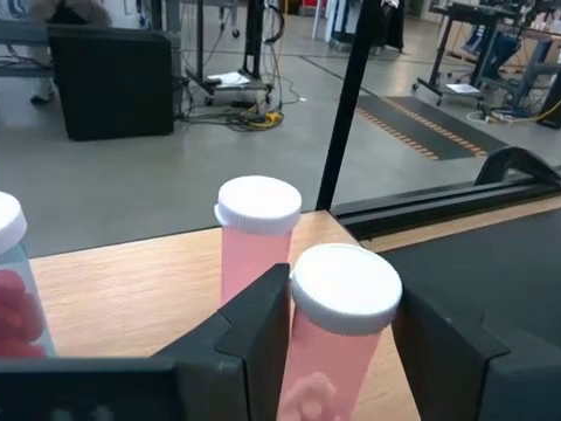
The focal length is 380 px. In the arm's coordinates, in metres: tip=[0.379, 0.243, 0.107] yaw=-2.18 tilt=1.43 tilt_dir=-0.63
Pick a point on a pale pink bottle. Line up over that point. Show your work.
Pale pink bottle: at (332, 297)
Spot straight below the gripper: (341, 280)
Gap right in the image ≈ -0.008 m
Gap up in the image ≈ -0.022 m
Image right, in the arm's axes = (cos(yaw), sin(yaw)) = (cos(-2.18), sin(-2.18)) = (-0.572, -0.820)
Image up, in the arm's axes = (-sin(yaw), cos(yaw)) = (0.820, -0.572)
Move = gap right × image right + gap up × image up = -0.008 × (-0.572, -0.820) + (-0.022) × (0.820, -0.572) = (-0.013, 0.019) m
Target = tip + move = (0.379, 0.243) + (-0.013, 0.019) = (0.366, 0.262) m
Length of the move = √((-0.013)² + 0.019²) = 0.023 m
Lined up before moving (within 0.02 m)? 0.023 ≥ 0.02, so no
